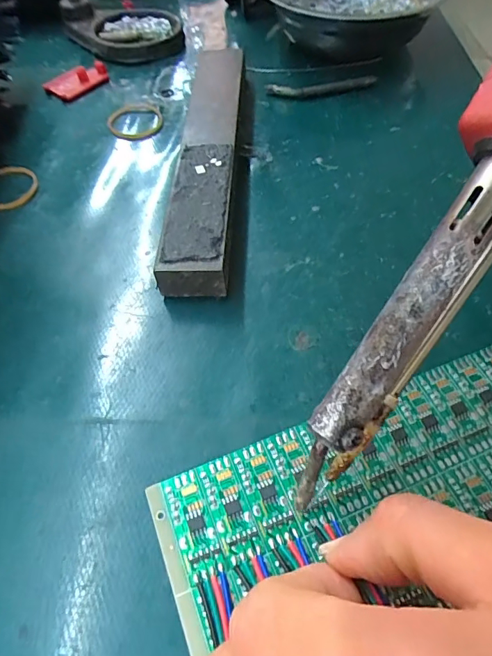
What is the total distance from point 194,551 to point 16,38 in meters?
0.350

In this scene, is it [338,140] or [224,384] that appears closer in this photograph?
[224,384]

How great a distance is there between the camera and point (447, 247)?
0.370ft

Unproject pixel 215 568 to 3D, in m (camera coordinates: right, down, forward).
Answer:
(-0.009, 0.071, 0.132)

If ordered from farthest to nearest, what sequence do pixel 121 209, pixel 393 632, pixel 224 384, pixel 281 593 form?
pixel 121 209 → pixel 224 384 → pixel 281 593 → pixel 393 632

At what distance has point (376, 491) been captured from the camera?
14.3cm

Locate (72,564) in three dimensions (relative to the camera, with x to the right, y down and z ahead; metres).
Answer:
(-0.052, 0.071, 0.135)

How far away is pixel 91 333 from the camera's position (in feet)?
0.606

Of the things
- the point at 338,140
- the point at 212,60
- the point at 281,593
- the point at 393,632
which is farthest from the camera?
the point at 212,60

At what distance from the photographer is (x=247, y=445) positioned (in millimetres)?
153

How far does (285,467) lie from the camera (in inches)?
5.83

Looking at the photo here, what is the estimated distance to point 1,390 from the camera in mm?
170

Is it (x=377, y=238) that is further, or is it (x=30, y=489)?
(x=377, y=238)

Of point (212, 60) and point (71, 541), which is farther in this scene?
point (212, 60)

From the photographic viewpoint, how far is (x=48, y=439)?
0.517 ft

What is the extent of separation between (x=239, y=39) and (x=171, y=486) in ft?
1.064

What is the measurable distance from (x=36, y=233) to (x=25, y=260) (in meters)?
0.018

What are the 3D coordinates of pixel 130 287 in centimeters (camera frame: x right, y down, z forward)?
(-5.1, -1.8, 19.8)

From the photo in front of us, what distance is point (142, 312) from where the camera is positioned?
190 millimetres

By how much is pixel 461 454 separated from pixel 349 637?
0.310 feet

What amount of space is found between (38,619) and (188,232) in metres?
0.142

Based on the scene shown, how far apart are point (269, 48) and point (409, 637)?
359mm

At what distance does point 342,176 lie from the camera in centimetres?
23.6
